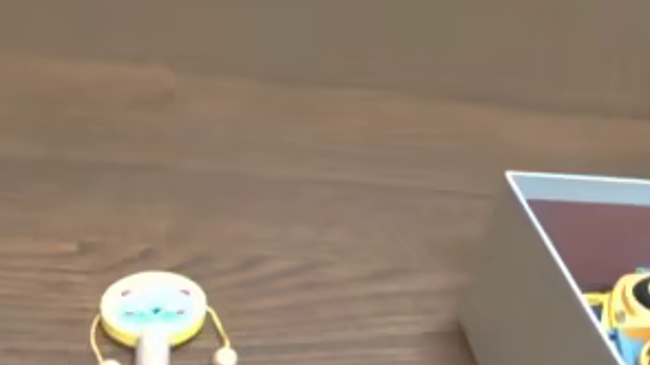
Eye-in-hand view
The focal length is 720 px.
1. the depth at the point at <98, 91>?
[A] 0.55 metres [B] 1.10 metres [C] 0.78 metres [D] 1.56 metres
A
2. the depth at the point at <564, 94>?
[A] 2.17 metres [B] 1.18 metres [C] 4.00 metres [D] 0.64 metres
D
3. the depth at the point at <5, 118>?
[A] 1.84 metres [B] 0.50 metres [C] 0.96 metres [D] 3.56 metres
B
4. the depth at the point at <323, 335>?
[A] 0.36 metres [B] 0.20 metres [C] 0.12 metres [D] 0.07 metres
A
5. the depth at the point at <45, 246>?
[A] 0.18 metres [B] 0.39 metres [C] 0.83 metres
B
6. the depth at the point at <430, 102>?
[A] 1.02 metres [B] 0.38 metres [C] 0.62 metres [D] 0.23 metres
C
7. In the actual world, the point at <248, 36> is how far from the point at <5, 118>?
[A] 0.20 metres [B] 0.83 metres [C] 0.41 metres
A
